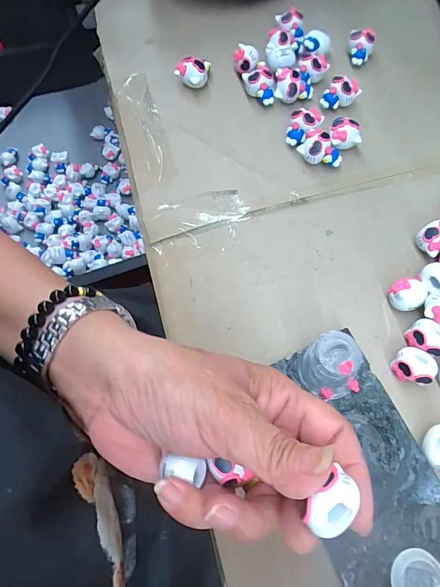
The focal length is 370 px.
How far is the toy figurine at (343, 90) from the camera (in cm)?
33.4
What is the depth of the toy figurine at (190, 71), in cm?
33.5
